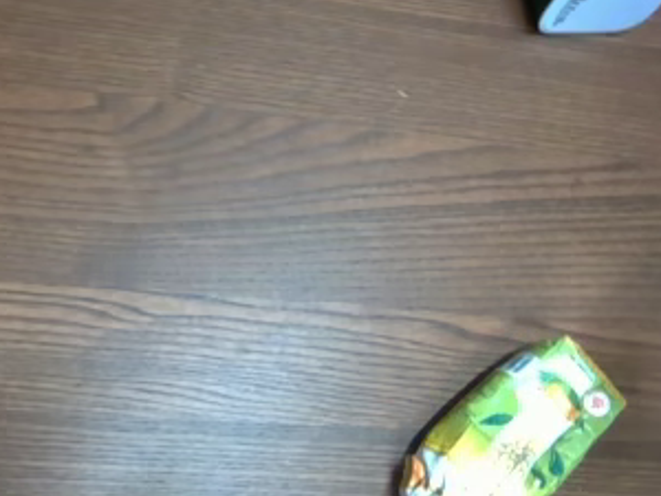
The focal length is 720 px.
Prompt: How far is the surface at [230, 34] from where the picture was taken (m)?
Response: 0.467 m

Prompt: Estimate how far the surface at [333, 133] lies from the surface at [153, 296] in the physical scene. In m, please.
Response: 0.159 m

Prompt: between the surface at [153, 296] and the surface at [342, 137] which is further from camera
Response: the surface at [342, 137]

Prompt: The surface at [635, 464] or the surface at [410, 464], farther from camera?
Response: the surface at [635, 464]

Prompt: Is the surface at [333, 133] out past 0.22 m from the camera?
Response: yes

